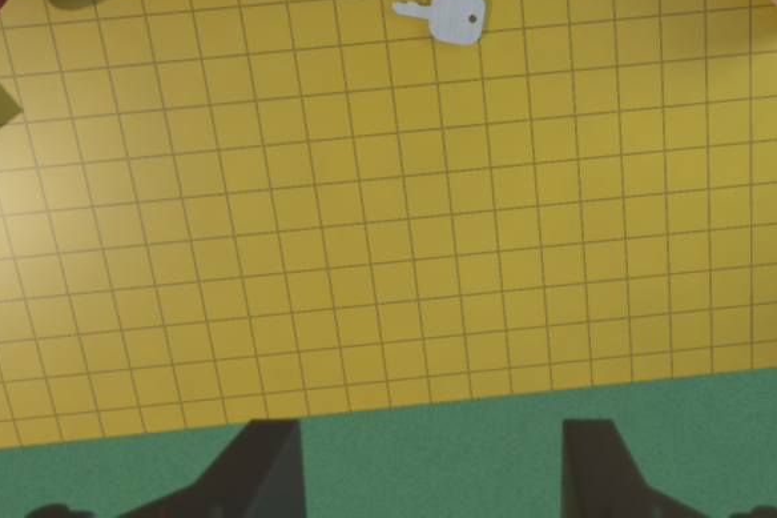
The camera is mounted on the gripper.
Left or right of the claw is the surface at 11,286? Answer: left
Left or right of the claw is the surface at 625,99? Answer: right
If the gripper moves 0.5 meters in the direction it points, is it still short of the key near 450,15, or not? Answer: no
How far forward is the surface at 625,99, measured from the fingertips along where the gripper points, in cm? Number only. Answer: 26.7
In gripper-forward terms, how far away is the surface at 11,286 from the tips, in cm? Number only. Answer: 25.1
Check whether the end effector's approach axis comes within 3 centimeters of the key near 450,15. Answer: no
